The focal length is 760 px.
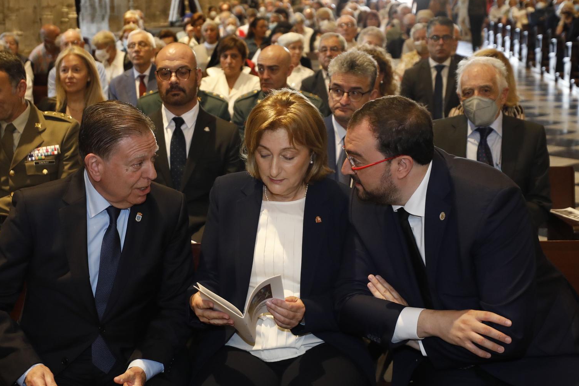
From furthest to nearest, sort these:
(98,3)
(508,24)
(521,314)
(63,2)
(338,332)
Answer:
(508,24) → (98,3) → (63,2) → (338,332) → (521,314)

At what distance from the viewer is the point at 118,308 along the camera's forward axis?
2.73 metres

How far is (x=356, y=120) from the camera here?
8.55 ft

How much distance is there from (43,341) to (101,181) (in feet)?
2.00

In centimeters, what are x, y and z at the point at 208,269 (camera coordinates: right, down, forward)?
(-31, 29, 292)

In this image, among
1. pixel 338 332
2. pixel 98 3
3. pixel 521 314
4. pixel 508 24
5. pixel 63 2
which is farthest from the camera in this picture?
pixel 508 24

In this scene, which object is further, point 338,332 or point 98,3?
point 98,3

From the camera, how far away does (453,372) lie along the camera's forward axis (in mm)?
2650

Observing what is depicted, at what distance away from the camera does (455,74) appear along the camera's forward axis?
21.0 feet

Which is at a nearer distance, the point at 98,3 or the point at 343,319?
the point at 343,319

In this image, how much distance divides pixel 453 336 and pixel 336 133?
2.20 m

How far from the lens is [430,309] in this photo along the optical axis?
256 centimetres

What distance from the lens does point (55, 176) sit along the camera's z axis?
4089 millimetres

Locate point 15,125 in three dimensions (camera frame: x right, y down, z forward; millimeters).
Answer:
(-1489, -366, 4122)

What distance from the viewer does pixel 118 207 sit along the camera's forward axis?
2.76 m

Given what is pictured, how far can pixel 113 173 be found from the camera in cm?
266

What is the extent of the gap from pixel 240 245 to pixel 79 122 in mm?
2863

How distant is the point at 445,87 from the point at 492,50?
158cm

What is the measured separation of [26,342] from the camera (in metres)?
2.61

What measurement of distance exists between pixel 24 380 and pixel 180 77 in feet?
8.26

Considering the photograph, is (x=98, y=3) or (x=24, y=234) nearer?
(x=24, y=234)

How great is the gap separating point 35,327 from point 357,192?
125 centimetres

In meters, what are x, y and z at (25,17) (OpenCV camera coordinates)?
(-4.07, -2.70, 11.70)
